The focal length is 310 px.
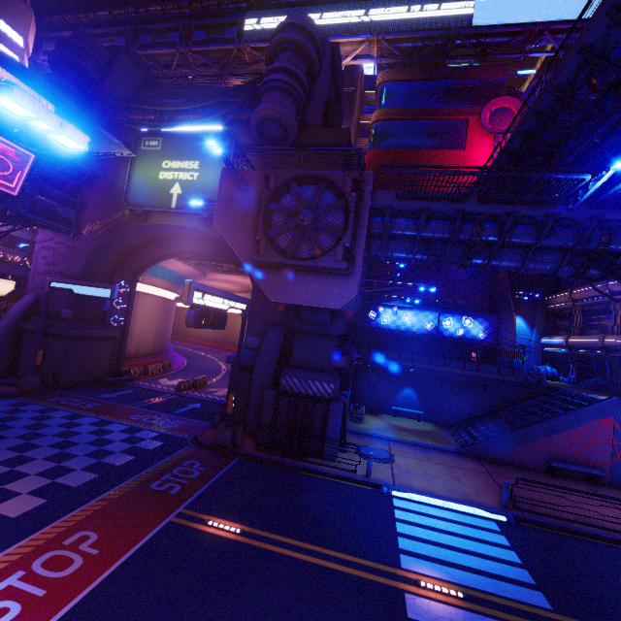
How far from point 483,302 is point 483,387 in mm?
10689

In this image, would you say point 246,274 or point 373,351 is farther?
point 246,274

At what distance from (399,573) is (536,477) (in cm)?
1240

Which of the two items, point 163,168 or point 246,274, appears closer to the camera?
point 163,168

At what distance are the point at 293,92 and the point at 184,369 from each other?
29429 millimetres

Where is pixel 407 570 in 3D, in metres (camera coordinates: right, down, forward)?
(2.70, 7.27, 8.70)

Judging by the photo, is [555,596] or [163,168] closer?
[555,596]

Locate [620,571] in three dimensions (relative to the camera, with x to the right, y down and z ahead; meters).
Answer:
(9.87, 8.32, 9.88)

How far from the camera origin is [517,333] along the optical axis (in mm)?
35812

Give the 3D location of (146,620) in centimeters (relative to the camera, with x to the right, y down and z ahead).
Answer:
(-334, 629, 630)

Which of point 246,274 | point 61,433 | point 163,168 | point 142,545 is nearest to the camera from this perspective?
point 142,545

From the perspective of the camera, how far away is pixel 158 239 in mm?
24344

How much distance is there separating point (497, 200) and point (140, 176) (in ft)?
71.3

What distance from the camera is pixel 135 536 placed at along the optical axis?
28.2ft

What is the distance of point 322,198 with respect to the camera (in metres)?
13.5

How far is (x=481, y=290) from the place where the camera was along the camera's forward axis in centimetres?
2894

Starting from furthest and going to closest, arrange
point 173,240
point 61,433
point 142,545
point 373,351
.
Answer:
point 373,351
point 173,240
point 61,433
point 142,545

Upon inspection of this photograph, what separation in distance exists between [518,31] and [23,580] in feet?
170

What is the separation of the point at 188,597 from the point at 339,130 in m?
21.7

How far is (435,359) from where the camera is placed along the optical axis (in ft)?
82.7

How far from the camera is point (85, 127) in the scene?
57.3ft

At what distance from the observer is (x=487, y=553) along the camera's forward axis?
32.5ft

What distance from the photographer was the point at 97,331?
76.9 ft
